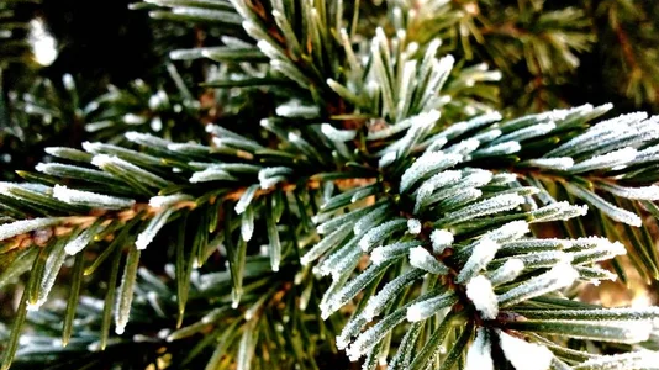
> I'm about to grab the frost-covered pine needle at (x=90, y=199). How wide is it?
0.3 cm
